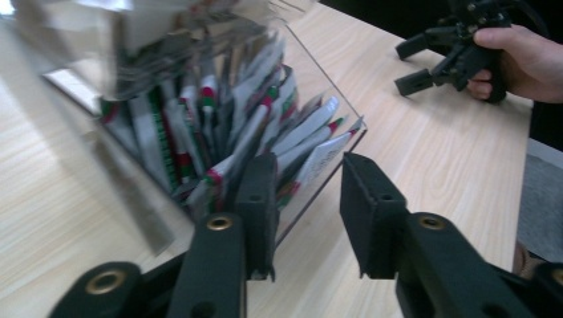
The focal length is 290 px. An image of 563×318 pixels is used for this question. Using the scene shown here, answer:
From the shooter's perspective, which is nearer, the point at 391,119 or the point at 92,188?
the point at 92,188

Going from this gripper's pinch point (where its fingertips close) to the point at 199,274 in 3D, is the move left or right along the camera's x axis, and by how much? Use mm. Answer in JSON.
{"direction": "left", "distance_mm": 26}

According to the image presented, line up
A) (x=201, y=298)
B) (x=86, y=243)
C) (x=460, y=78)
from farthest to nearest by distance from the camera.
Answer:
(x=460, y=78)
(x=86, y=243)
(x=201, y=298)

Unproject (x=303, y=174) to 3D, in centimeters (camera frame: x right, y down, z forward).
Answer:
(1.1, 0.8, 14.0)

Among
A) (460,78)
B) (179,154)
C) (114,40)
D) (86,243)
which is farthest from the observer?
(460,78)

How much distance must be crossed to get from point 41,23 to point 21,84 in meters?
0.059

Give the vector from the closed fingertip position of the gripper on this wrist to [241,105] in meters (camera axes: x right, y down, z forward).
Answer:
(-0.030, -0.033, 0.030)

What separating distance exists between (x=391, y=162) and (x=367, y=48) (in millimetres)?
225

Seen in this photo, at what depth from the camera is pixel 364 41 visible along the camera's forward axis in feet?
1.441

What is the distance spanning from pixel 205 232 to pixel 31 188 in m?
0.222

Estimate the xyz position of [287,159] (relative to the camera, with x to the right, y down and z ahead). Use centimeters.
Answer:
(0.4, 0.1, 14.8)

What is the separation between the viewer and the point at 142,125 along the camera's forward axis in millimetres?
134

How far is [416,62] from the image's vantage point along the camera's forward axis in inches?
16.52

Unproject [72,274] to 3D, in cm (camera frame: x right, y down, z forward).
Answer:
(-13.1, 7.4, 18.0)

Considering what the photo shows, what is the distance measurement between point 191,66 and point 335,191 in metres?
0.161

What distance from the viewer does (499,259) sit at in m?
0.229

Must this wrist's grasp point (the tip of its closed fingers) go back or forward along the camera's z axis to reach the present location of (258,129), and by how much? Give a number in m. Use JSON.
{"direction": "forward", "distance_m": 0.027}

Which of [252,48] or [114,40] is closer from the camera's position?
[114,40]

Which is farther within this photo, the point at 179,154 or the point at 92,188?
the point at 92,188

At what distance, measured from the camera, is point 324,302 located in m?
0.191

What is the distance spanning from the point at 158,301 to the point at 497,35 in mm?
377

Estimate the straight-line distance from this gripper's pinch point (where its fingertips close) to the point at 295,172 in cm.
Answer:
3.9

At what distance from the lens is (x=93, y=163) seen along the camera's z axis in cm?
14.0

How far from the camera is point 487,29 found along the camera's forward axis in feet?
0.982

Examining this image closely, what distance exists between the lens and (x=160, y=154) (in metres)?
0.148

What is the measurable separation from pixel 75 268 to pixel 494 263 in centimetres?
30.5

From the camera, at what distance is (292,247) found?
21.2 centimetres
